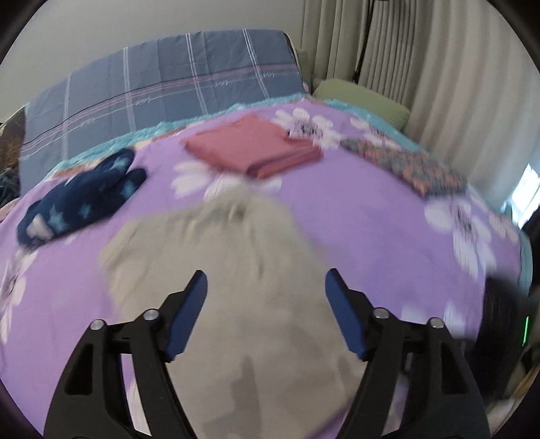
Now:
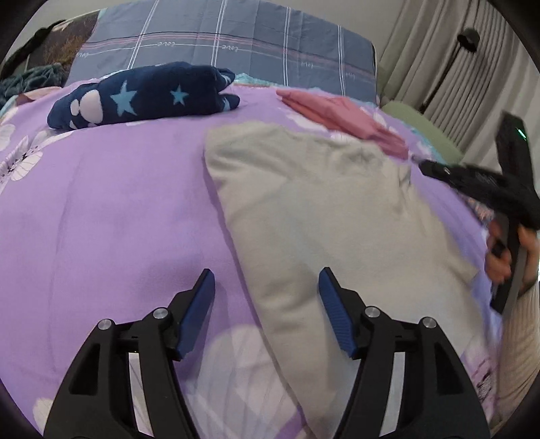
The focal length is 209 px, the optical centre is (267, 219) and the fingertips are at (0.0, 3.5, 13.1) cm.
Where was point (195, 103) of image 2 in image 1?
[100, 207]
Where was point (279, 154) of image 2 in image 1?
[142, 250]
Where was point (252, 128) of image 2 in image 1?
[123, 235]
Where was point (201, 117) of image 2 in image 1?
[108, 219]
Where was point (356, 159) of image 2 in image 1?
[212, 220]
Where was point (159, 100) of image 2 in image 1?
[77, 215]
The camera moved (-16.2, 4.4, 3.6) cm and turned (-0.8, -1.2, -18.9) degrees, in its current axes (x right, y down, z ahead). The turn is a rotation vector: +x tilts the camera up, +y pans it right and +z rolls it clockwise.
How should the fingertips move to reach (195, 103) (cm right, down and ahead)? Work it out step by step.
Match in image 1: (100, 207)
Lens distortion: too large to triangulate
Depth by eye ~ 22.8 cm
Right of the camera ~ -9.3 cm
Down from the camera ~ -15.1 cm
Offset = (right, down, depth) - fingertips = (-9.3, -15.1, 22.8) - (0.0, 3.5, 13.1) = (-9.3, -18.6, 9.7) cm
If I closed now, would that point be between the fingertips? no
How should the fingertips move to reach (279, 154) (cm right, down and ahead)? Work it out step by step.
Match in image 1: (142, 250)
Lens distortion: too large to triangulate
Depth by eye ~ 18.8 cm
Right of the camera ~ 1.1 cm
Down from the camera ~ -6.1 cm
Offset = (right, down, depth) - fingertips = (1.1, -6.1, 18.8) - (0.0, 3.5, 13.1) = (1.1, -9.6, 5.7) cm
If I closed now, would that point be between the fingertips? no
